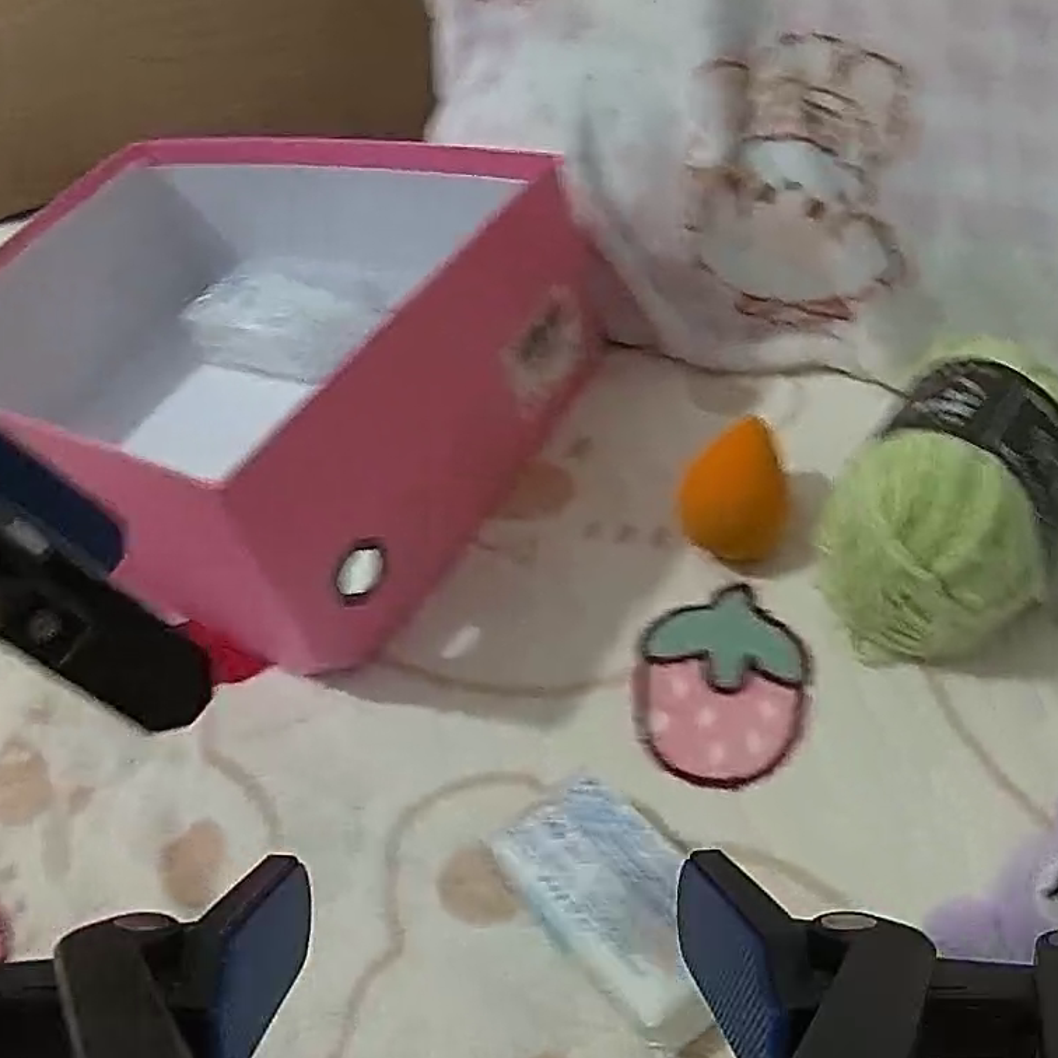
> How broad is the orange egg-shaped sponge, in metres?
0.037 metres
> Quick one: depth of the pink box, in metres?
0.297 metres
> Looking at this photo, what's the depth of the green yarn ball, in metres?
0.265 metres
